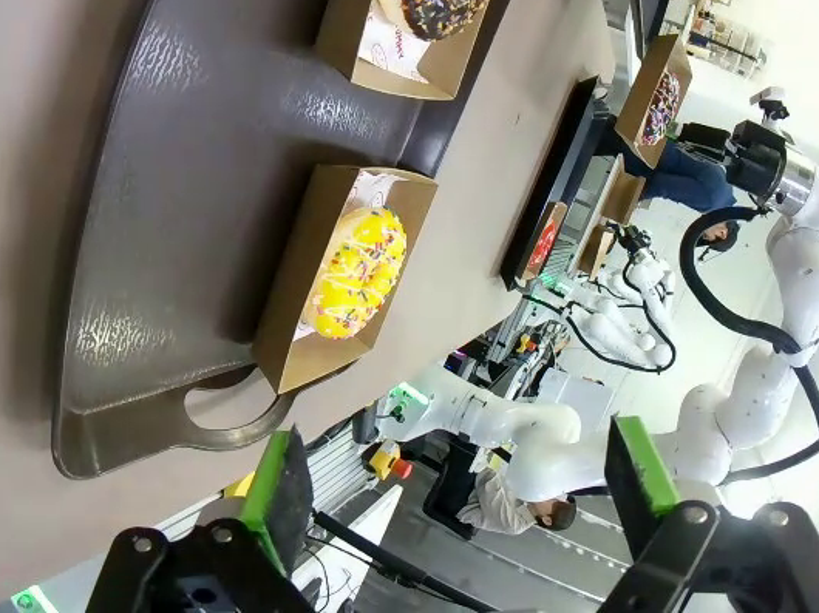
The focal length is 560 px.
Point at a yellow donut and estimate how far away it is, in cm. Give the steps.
Location: (351, 287)
Edges: (333, 338), (384, 208)
Apparent span = √((384 - 333)² + (338 - 208)²) = 140 px
Real span ≈ 9.4 cm
Distance from the camera = focal length × real span / apparent span = 560 × 9.4 / 140 = 37.6 cm
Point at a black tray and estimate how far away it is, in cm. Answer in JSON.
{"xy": [227, 110], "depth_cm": 23.6}
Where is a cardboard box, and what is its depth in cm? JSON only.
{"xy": [272, 349], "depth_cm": 32.0}
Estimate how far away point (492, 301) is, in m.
1.00
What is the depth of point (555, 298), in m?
2.96
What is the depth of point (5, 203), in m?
0.15
